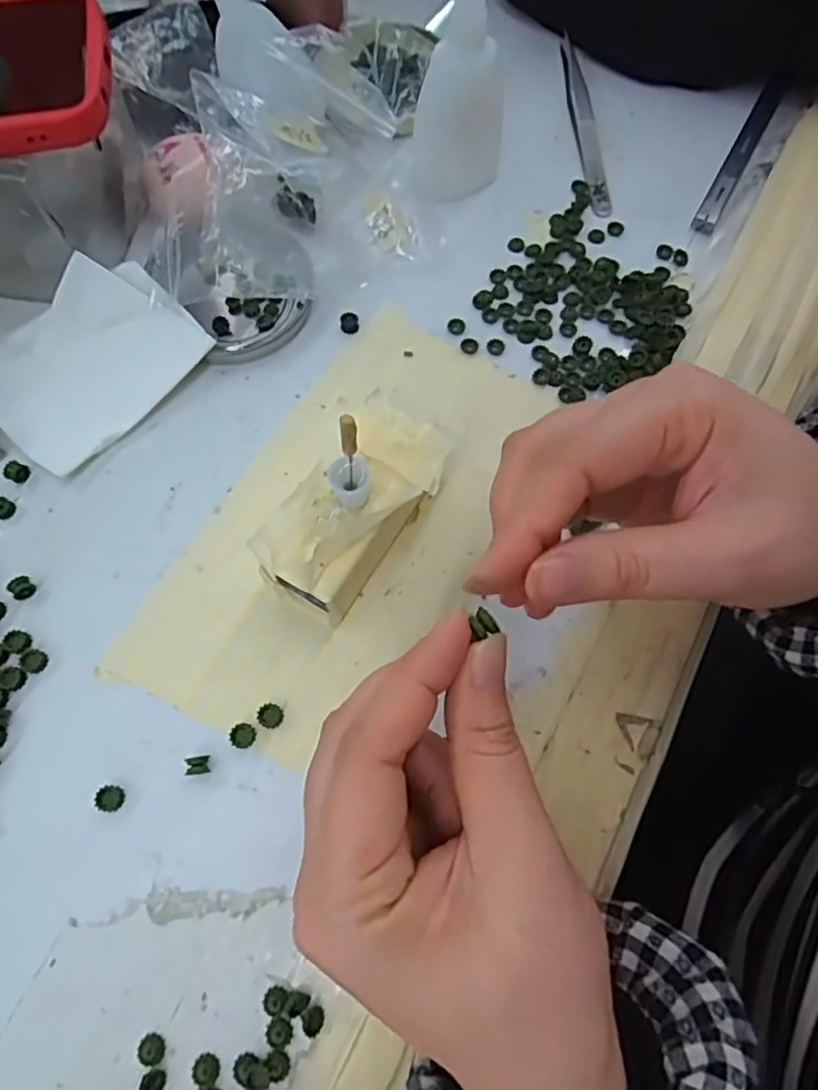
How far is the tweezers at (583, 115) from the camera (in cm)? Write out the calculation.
Edges: (564, 34), (605, 217)
True span across the view ≈ 10.1 cm
Span in the image = sqrt((605 - 564)^2 + (217 - 34)^2) = 188 px
Focal length ≈ 640 px
Distance from the camera = focal length * true span / span in the image = 640 * 10.1 / 188 = 34.4 cm
